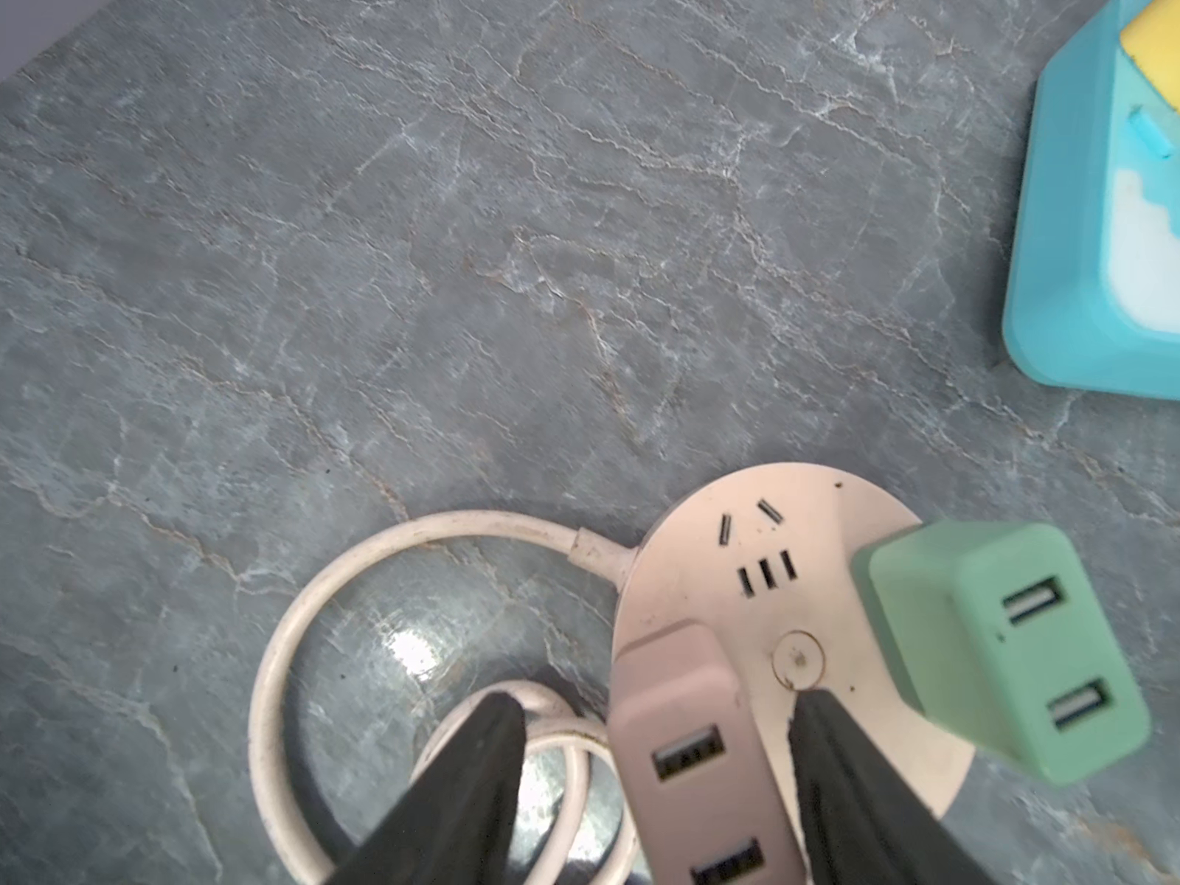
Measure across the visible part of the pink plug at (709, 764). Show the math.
Actual size ≈ 2.5 cm
Edges: (625, 793), (762, 746)
Size in pixels = √((762 − 625)² + (793 − 746)²) = 145 px
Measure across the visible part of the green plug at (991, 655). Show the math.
Actual size ≈ 4.8 cm
Edges: (903, 697), (1100, 605)
Size in pixels = √((1100 − 903)² + (697 − 605)²) = 217 px
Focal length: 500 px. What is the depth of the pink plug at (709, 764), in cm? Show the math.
Distance = focal length × actual size ÷ size in pixels = 500 × 2.5 ÷ 145 = 8.6 cm
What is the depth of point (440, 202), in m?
0.181
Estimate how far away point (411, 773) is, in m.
0.152
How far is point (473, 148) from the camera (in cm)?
18.5
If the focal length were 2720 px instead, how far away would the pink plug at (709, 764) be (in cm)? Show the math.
Distance = focal length × actual size ÷ size in pixels = 2720 × 2.5 ÷ 145 = 46.9 cm
